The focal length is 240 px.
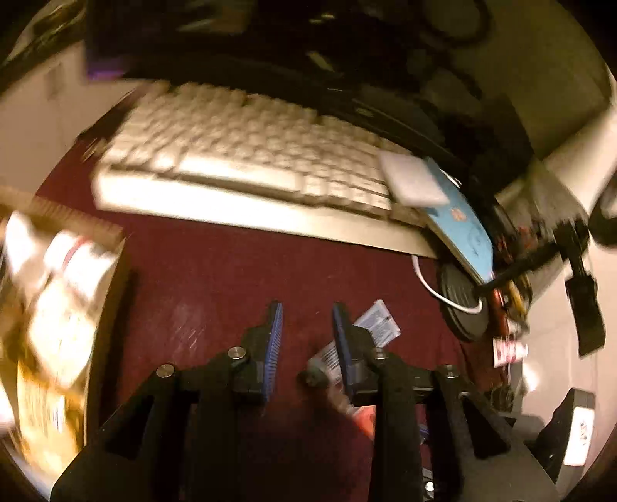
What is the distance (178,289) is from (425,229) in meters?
0.275

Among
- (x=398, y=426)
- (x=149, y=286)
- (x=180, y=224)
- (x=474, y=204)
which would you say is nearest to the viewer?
(x=398, y=426)

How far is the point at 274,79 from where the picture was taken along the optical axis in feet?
0.664

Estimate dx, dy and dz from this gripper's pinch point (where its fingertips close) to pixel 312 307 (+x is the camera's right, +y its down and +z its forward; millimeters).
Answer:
(6, 7, 49)

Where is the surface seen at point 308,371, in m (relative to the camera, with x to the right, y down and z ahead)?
(0.002, 0.082, 0.151)

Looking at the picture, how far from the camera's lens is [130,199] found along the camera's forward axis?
15.4cm

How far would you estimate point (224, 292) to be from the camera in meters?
0.159

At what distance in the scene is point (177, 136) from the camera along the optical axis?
170 millimetres

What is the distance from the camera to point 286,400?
13.7 cm

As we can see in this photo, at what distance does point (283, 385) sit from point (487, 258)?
0.310m

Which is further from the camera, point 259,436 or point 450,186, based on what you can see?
point 450,186

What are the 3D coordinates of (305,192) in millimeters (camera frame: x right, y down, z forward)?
(0, -52, 201)

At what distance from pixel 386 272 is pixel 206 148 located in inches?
8.02

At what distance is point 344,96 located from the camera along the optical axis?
226 mm

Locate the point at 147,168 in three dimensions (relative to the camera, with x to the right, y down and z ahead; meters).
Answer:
(-0.131, -0.070, 0.156)

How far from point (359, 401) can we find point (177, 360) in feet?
0.382

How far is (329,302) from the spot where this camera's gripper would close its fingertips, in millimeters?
60

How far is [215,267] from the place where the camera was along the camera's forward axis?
0.165m

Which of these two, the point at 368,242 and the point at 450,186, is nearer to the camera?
the point at 368,242

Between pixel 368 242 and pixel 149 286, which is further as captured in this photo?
pixel 368 242

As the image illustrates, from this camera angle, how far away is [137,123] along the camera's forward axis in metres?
0.157

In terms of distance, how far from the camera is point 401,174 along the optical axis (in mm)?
232

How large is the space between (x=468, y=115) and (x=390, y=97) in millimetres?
122

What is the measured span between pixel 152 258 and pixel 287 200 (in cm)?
12.5

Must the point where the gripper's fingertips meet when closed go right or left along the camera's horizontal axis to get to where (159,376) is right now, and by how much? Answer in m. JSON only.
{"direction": "left", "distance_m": 0.048}

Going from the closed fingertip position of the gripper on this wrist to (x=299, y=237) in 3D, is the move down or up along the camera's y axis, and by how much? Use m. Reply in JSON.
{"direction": "up", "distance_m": 0.048}

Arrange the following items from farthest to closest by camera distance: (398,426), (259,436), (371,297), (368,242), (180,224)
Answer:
(368,242)
(371,297)
(180,224)
(259,436)
(398,426)
